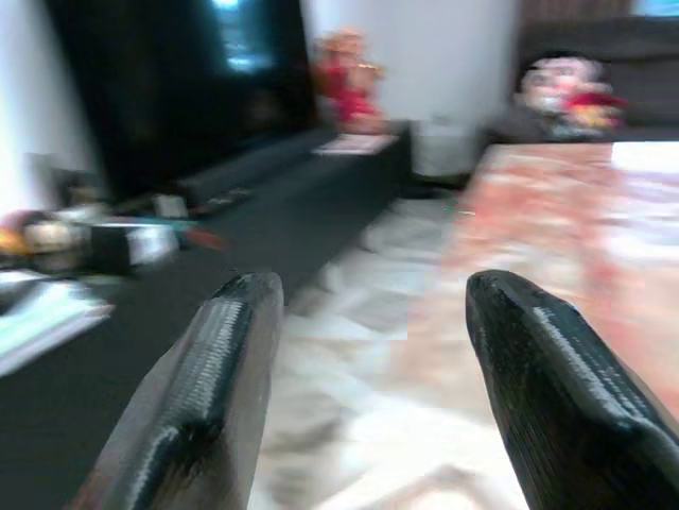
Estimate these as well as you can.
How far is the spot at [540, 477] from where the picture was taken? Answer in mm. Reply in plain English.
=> The depth is 68 millimeters.
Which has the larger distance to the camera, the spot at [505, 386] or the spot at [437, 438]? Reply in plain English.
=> I think the spot at [437, 438].
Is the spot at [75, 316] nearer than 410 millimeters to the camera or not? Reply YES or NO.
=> NO
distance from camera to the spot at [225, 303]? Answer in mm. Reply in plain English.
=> It's 74 millimeters away.
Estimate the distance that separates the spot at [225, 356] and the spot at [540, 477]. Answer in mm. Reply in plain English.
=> I get 53 millimeters.
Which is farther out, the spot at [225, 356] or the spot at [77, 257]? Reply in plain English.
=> My answer is the spot at [77, 257].
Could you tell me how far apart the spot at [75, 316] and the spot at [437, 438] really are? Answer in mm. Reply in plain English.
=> About 713 millimeters, straight-line.
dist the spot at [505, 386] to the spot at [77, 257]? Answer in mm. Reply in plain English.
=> roughly 1047 millimeters
